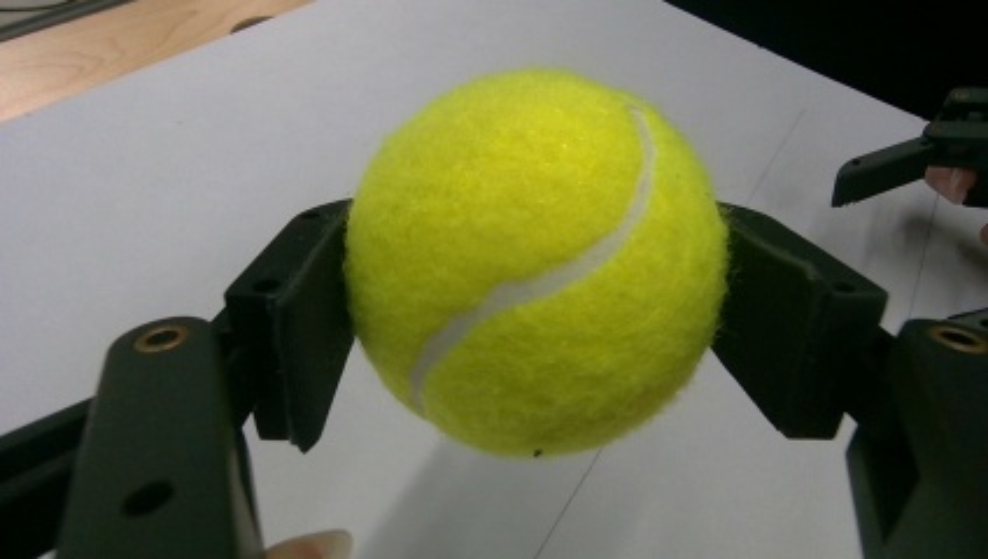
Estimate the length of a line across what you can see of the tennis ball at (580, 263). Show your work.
True span: about 6.6 cm
Opposite edges: (346, 263), (725, 263)
Span in the image = 725 - 346 = 379 px
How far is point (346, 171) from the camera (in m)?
0.250
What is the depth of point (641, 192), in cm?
7.6
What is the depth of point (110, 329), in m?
0.185
